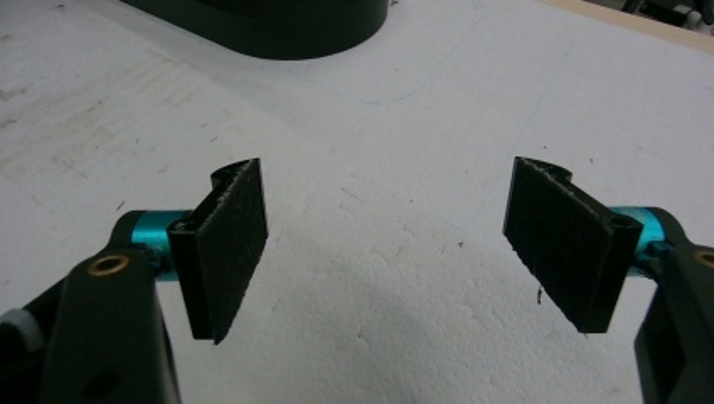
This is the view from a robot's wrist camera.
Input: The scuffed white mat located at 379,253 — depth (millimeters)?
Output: 169 millimeters
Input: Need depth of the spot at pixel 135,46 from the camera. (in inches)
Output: 10.6 inches
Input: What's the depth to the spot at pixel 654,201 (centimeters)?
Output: 18.8 centimeters
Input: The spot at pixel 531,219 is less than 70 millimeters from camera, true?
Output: no
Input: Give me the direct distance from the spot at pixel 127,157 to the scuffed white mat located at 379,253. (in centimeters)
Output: 15.0 centimeters
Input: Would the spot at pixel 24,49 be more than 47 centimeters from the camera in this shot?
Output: no
